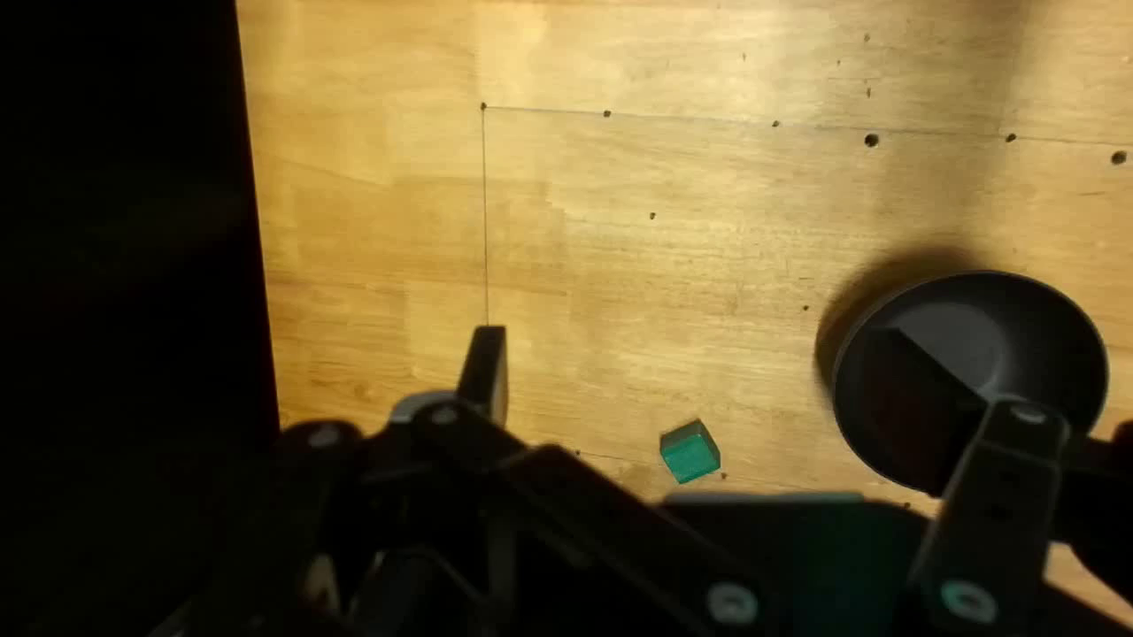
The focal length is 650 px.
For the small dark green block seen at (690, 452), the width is 5.1 centimetres.
